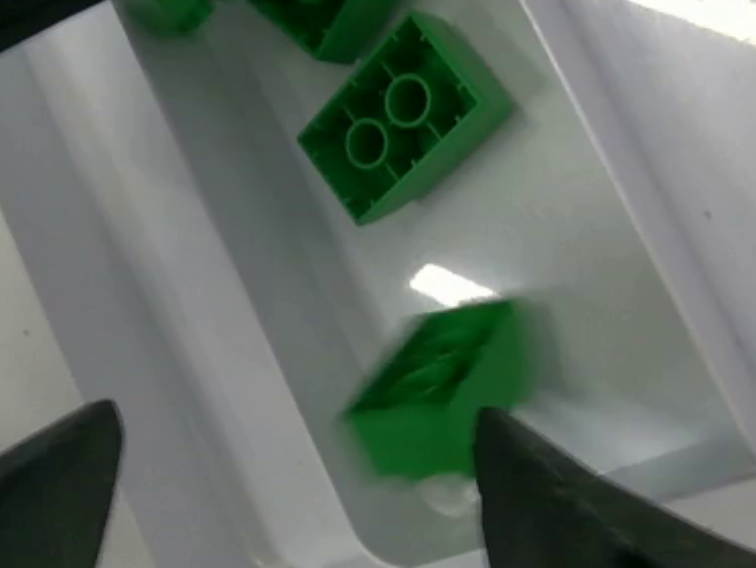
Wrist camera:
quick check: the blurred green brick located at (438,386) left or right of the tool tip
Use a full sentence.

To reach the blurred green brick located at (438,386), the hand has to go right.

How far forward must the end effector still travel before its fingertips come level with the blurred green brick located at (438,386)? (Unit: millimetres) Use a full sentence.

The along-axis distance from the fingertips to the blurred green brick located at (438,386) works out to 28 millimetres.

